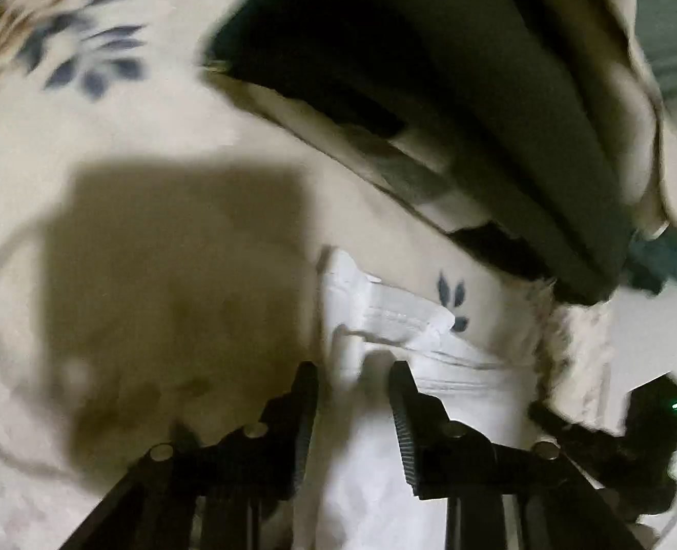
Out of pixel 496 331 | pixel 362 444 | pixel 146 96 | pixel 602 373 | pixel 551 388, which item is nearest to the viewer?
pixel 146 96

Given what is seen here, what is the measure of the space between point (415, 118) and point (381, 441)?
133 mm

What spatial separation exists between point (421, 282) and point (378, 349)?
49 mm

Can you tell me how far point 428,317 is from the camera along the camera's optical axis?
0.153 meters

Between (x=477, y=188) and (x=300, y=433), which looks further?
(x=477, y=188)

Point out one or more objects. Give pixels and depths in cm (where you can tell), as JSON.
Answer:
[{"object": "small white folded garment", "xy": [390, 330], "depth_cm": 14.3}, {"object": "cream floral blanket", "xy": [93, 109]}]

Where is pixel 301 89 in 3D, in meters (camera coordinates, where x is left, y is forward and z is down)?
(0.014, 0.099, -0.067)

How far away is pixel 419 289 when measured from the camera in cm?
16.3

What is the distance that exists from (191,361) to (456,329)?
14.8 centimetres

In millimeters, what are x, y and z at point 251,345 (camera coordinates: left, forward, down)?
(31, 108, 25)

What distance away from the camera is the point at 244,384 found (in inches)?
4.11

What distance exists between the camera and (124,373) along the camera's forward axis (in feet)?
0.263

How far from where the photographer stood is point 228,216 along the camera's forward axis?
0.353ft

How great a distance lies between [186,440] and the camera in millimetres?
88

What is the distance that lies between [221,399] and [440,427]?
72 millimetres

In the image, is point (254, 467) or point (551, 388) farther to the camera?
point (551, 388)

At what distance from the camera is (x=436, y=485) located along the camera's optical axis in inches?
2.26

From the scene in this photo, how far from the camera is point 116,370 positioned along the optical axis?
0.079 m
